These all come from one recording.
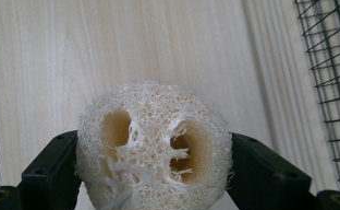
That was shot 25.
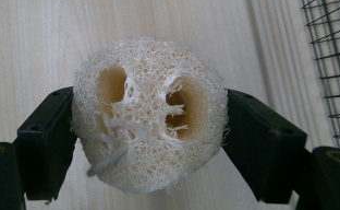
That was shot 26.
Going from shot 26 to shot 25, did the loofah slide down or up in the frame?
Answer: down
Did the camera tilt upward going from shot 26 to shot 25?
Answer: yes
